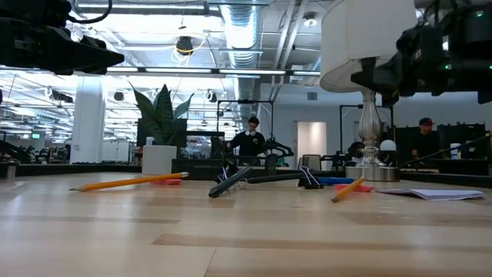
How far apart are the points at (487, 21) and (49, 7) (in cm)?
65.5
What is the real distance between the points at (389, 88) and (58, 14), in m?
0.531
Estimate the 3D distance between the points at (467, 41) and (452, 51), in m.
0.038
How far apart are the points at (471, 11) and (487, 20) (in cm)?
2.5
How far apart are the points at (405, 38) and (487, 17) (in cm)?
11.0
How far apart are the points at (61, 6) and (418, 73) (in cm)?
52.9
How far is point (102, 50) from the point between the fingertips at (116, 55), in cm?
2.3
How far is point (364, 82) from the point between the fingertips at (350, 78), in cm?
2.6
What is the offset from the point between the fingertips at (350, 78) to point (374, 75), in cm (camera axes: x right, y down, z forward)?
3.1, 0.1, -2.1
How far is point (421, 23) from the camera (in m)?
0.395
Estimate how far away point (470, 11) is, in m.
0.392
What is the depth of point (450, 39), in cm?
41.5
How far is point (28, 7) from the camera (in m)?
0.348
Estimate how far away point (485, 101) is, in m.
0.399
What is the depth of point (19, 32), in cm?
31.7
